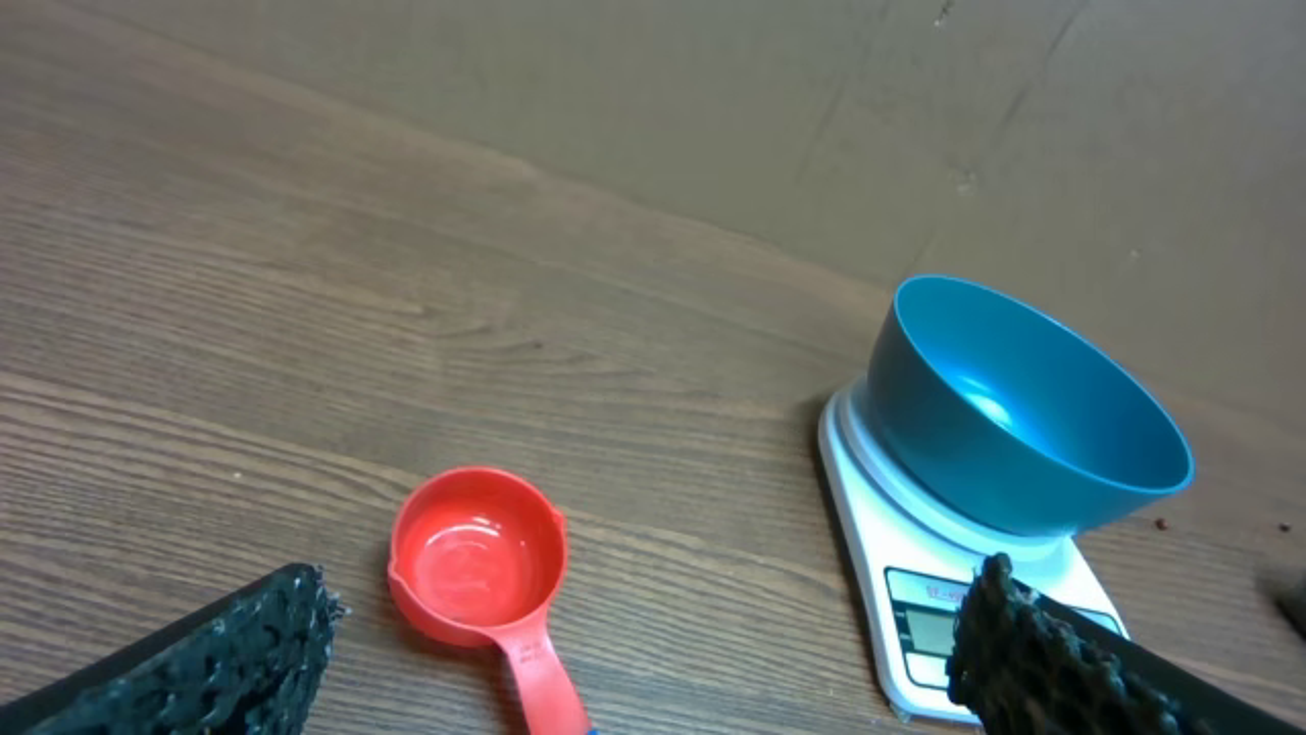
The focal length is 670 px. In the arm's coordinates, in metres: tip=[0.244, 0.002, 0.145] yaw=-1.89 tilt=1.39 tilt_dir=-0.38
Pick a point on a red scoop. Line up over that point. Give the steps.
Red scoop: pixel (484, 560)
Where the gripper would land: below the image
Offset right in the image ≈ -0.017 m
Offset up in the image ≈ 0.103 m
Image right, in the arm's axes = (cos(yaw), sin(yaw)) = (cos(-1.89), sin(-1.89)) = (-0.314, -0.949)
Image up, in the arm's axes = (-sin(yaw), cos(yaw)) = (0.949, -0.314)
Move = offset right · image right + offset up · image up = -0.017 · (-0.314, -0.949) + 0.103 · (0.949, -0.314) = (0.103, -0.016) m
Goal = tip + move = (0.244, 0.002) + (0.103, -0.016) = (0.347, -0.014) m
Length of the move = √(0.103² + (-0.016)²) = 0.104 m
Lined up before the move (within 0.02 m)? 0.104 ≥ 0.02, so no
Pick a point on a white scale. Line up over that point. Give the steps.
White scale: pixel (911, 605)
Where the gripper would land: below the image
Offset right in the image ≈ 0.177 m
Offset up in the image ≈ 0.126 m
Image right, in the arm's axes = (cos(yaw), sin(yaw)) = (cos(-1.89), sin(-1.89)) = (-0.314, -0.949)
Image up, in the arm's axes = (-sin(yaw), cos(yaw)) = (0.949, -0.314)
Move = offset right · image right + offset up · image up = 0.177 · (-0.314, -0.949) + 0.126 · (0.949, -0.314) = (0.064, -0.208) m
Goal = tip + move = (0.244, 0.002) + (0.064, -0.208) = (0.308, -0.206) m
Length of the move = √(0.064² + (-0.208)²) = 0.218 m
Lined up before the move (within 0.02 m)? 0.218 ≥ 0.02, so no
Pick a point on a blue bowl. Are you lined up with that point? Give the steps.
Blue bowl: pixel (1031, 405)
Where the gripper would land: below the image
Offset right in the image ≈ 0.291 m
Offset up in the image ≈ 0.271 m
Image right, in the arm's axes = (cos(yaw), sin(yaw)) = (cos(-1.89), sin(-1.89)) = (-0.314, -0.949)
Image up, in the arm's axes = (-sin(yaw), cos(yaw)) = (0.949, -0.314)
Move = offset right · image right + offset up · image up = 0.291 · (-0.314, -0.949) + 0.271 · (0.949, -0.314) = (0.166, -0.361) m
Goal = tip + move = (0.244, 0.002) + (0.166, -0.361) = (0.410, -0.359) m
Length of the move = √(0.166² + (-0.361)²) = 0.397 m
Lined up (within 0.02 m)? 0.397 ≥ 0.02, so no
